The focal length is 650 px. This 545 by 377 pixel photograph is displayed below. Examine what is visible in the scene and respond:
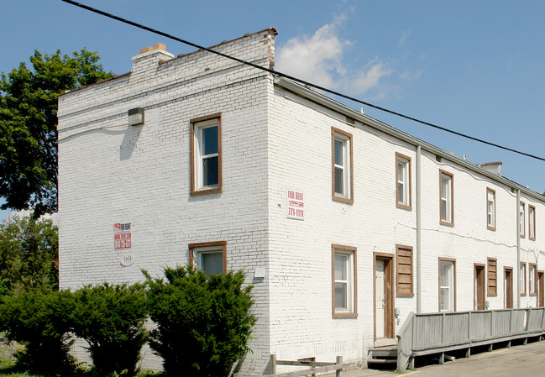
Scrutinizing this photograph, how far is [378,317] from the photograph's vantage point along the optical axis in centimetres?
1815

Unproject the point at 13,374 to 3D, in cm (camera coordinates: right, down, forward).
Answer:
(-586, 424, 1550)

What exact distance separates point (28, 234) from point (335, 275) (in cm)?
2577

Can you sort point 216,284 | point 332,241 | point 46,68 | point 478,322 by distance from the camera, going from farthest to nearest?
point 46,68 → point 478,322 → point 332,241 → point 216,284

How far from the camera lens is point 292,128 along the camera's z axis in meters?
15.2

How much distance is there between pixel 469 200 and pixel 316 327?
36.8 ft

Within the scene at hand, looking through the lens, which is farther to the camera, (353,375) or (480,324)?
(480,324)

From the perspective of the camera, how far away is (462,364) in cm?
1776

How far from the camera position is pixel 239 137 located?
14864 millimetres

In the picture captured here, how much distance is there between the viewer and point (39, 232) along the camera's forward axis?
37649mm

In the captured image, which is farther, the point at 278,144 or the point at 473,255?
the point at 473,255

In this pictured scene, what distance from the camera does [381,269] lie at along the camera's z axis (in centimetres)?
1857

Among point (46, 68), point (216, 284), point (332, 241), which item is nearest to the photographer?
point (216, 284)

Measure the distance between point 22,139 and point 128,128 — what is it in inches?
721

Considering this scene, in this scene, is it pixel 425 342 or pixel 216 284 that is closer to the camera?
pixel 216 284

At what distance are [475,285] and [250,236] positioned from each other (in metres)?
13.0

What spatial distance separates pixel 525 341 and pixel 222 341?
53.4 feet

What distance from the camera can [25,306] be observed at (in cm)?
1516

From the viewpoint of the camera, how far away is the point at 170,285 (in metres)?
13.1

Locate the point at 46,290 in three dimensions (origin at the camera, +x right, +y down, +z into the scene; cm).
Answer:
(-535, 242, 1610)

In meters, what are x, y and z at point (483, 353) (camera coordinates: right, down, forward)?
(6.98, 5.46, 21.12)

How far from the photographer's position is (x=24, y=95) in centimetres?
3367

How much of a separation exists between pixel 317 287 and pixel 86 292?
16.9 feet
